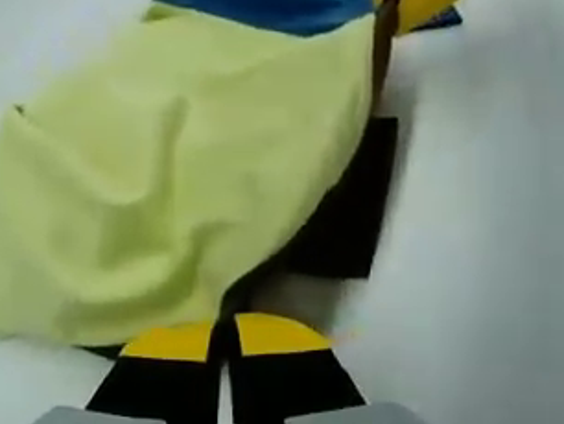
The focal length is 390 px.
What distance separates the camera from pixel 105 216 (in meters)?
0.16

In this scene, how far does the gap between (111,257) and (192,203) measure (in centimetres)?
4.3

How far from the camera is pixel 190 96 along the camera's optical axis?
22.0 centimetres

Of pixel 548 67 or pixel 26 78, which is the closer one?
pixel 548 67

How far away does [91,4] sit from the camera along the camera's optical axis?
0.36 metres

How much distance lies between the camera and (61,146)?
0.17m

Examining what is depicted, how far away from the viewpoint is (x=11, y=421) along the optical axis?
15.9 centimetres

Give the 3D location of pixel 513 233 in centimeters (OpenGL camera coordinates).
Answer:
(11.2, -1.5, -16.6)

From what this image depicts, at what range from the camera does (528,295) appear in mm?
151

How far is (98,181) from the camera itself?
6.43 inches

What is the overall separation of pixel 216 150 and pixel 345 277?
88 mm

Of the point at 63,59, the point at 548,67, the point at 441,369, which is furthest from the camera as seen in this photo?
the point at 63,59

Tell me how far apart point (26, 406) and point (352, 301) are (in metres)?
0.18

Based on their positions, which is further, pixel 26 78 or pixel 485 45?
pixel 26 78

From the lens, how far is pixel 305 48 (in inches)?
7.72

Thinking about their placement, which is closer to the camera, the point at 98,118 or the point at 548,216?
the point at 548,216

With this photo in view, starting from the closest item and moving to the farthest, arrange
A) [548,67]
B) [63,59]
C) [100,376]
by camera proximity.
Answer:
[100,376] < [548,67] < [63,59]

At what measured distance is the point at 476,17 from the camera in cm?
23.5

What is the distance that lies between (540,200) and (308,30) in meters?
0.18

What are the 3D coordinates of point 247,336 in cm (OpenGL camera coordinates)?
(-0.8, -3.2, -9.8)

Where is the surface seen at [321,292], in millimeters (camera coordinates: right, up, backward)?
(18, -36, -174)

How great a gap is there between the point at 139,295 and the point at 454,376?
13.3cm

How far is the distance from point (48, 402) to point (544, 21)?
1.324 feet
